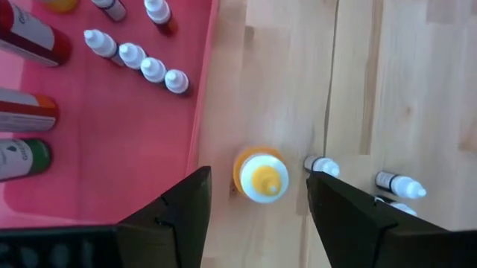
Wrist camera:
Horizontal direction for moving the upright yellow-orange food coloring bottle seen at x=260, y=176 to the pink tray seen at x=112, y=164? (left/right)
left
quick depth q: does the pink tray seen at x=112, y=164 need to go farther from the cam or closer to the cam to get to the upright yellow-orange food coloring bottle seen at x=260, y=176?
closer
